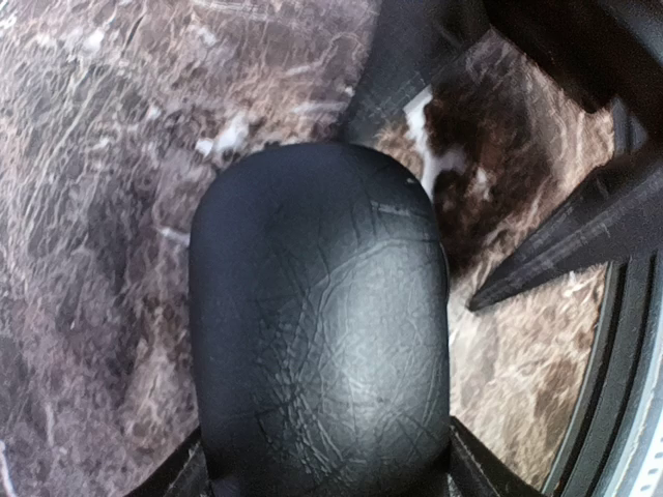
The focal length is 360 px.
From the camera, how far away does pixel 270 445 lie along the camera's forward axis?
6.8 cm

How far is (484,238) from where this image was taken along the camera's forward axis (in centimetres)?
12.0

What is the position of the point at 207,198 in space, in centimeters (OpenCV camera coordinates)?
(-2.7, -1.2, 8.1)

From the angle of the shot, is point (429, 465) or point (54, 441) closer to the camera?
point (429, 465)

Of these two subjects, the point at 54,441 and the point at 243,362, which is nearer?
the point at 243,362

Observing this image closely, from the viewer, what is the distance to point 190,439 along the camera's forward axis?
7.8cm

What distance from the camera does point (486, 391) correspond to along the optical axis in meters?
0.115

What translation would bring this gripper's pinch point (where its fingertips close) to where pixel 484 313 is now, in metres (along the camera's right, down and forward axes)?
(0.056, -0.031, 0.025)

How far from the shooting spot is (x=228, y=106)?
0.371ft

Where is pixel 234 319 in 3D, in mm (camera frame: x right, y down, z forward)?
(-19, 15, 73)

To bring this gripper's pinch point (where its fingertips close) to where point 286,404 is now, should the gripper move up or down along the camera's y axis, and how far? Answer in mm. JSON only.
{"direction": "up", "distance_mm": 22}

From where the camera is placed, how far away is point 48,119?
0.104 metres

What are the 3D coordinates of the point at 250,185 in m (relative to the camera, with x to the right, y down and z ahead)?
(-0.016, -0.015, 0.079)

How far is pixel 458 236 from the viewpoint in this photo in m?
0.119

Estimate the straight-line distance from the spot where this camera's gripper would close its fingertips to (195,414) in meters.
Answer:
0.045

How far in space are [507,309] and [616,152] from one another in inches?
4.41

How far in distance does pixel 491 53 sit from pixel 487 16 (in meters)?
0.042

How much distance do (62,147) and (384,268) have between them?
121 millimetres

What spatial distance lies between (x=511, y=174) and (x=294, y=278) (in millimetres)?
101

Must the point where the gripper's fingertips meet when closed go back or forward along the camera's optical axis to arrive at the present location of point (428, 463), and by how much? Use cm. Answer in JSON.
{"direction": "back", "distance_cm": 2.0}

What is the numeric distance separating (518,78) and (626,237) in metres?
0.102

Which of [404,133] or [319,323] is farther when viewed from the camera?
[404,133]

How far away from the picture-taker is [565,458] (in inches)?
4.62

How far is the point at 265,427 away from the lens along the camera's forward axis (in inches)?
2.69

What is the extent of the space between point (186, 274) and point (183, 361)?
0.092ft
